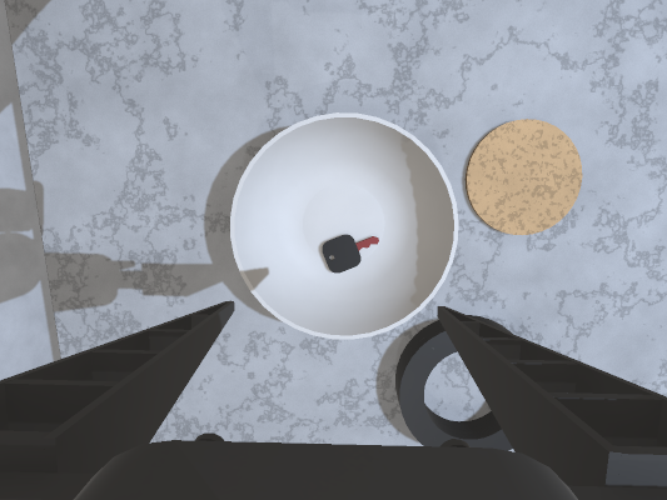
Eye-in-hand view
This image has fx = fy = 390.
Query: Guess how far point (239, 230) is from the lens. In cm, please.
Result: I'd say 27.6 centimetres.
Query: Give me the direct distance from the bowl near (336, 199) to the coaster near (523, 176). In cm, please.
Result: Looks like 14.8 centimetres.
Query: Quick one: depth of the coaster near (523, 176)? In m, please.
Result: 0.301 metres.
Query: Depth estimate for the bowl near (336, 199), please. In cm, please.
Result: Depth: 30.6 centimetres.
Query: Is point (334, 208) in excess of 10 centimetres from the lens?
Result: Yes
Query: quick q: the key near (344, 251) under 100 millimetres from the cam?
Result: No
